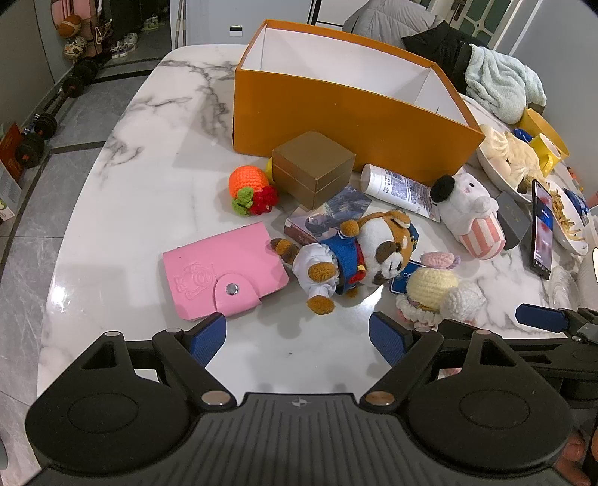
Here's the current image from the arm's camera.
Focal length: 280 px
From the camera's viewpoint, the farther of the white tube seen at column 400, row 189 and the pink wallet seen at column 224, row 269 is the white tube.
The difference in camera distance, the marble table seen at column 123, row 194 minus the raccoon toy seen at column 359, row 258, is 5.2 cm.
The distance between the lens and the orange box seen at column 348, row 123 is 27.2 cm.
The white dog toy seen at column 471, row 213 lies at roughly 30.2 cm from the camera.
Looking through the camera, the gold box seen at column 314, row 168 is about 24.8 cm away.
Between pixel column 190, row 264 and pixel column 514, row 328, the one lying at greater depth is pixel column 514, row 328.
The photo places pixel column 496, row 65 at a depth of 53.3 cm.
